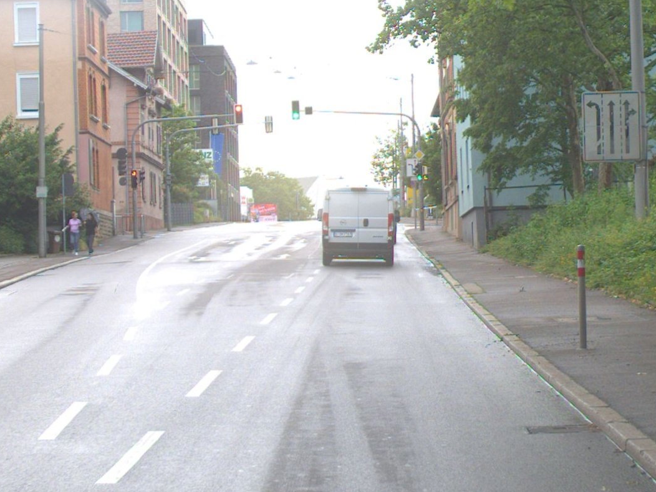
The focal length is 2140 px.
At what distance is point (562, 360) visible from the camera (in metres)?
20.9

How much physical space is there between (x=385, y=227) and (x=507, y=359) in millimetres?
37510

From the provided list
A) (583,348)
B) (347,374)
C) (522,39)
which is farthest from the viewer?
(522,39)

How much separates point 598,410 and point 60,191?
213 feet

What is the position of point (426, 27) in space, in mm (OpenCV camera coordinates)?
(2872, -6351, 62536)

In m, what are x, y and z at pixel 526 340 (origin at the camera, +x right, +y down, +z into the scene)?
(2.26, 1.06, 24.25)

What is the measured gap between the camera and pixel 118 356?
23.5 meters

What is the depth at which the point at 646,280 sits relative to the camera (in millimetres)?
31490

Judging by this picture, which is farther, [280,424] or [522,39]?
[522,39]

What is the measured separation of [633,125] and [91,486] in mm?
34690

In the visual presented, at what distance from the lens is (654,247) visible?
115 ft

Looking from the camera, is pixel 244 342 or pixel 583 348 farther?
pixel 244 342

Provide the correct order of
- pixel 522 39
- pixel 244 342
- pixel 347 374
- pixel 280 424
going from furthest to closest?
pixel 522 39 > pixel 244 342 > pixel 347 374 > pixel 280 424

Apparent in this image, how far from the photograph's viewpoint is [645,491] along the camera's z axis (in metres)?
11.9

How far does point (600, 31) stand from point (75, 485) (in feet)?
131

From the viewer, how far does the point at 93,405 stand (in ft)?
57.5

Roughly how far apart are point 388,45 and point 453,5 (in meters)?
6.44

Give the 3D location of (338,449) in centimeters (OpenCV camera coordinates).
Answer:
(7, 135, 1423)

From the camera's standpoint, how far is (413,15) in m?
63.2

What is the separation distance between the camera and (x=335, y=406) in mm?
16884

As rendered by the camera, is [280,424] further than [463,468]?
Yes

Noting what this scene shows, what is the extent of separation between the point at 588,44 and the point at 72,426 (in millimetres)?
38933

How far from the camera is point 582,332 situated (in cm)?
2482
